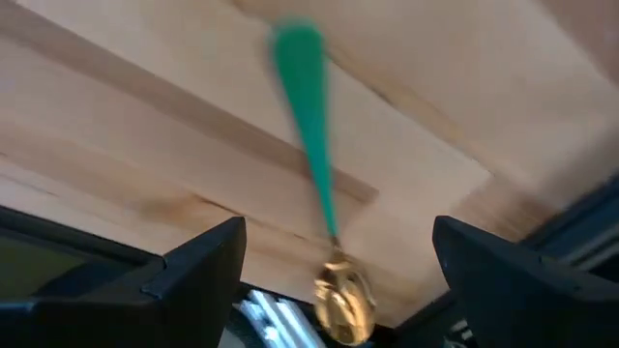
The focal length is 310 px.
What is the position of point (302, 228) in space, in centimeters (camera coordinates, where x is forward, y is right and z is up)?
(15.8, -0.6, -2.7)

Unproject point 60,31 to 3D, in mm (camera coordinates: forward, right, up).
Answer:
(100, -81, 46)

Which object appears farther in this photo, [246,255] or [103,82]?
[246,255]

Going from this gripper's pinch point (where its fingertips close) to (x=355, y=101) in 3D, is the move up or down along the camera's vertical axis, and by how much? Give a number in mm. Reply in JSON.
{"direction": "up", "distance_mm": 46}

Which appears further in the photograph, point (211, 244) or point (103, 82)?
point (103, 82)

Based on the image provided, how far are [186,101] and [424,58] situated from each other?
3.41 inches

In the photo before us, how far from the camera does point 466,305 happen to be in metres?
0.088

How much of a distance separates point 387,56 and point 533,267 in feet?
0.250

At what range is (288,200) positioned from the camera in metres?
0.147

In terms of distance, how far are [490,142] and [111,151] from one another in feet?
0.513

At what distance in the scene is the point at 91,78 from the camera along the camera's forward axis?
0.358 feet

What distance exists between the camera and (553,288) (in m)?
0.060

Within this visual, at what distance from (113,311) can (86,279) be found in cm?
15.9

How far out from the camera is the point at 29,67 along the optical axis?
10.6cm

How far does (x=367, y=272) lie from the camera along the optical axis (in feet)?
0.596

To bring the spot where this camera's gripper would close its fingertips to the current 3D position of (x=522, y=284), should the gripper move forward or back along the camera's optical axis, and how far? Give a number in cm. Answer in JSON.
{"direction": "back", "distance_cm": 4.1}

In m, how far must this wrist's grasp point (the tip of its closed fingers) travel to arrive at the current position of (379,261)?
0.077

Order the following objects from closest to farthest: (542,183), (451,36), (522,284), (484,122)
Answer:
1. (522,284)
2. (451,36)
3. (484,122)
4. (542,183)

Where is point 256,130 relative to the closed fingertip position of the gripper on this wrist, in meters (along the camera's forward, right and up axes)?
(0.014, -0.033, 0.036)

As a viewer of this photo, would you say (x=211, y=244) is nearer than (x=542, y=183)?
Yes

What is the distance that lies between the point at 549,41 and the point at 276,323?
0.193 meters

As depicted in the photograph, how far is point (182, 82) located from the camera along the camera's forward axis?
0.364ft

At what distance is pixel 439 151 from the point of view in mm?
133

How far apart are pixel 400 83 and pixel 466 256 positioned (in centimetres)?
6.3

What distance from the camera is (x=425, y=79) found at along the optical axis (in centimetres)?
11.4

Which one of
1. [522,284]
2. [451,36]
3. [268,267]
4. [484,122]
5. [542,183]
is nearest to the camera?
[522,284]

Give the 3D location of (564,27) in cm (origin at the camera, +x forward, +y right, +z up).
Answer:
(10.4, 8.3, 4.9)
